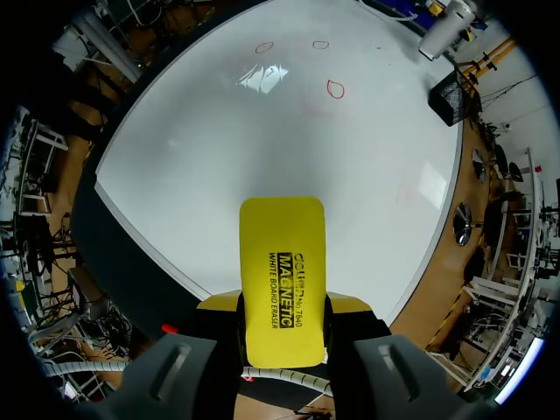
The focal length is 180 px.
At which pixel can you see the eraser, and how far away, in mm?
[282,271], 89 mm

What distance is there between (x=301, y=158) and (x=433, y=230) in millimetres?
236

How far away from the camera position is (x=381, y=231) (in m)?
0.220

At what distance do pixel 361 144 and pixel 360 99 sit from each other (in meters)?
0.082

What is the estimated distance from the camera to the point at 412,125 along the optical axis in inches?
8.94

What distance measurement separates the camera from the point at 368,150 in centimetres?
22.3

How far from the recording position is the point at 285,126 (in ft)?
0.726

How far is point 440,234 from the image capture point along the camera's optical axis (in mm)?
224

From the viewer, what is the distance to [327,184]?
0.220 m

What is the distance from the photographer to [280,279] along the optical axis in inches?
3.48

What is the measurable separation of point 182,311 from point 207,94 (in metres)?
0.327

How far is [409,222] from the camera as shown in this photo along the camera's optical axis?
0.222 m

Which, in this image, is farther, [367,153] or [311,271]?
[367,153]

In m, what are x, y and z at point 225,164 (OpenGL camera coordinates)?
(-0.075, 0.063, -0.218)

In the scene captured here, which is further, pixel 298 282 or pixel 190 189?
pixel 190 189

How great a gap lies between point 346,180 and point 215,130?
0.184 m

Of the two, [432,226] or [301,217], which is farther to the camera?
[432,226]

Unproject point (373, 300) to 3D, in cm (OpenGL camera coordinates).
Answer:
(12.4, -12.1, -21.7)
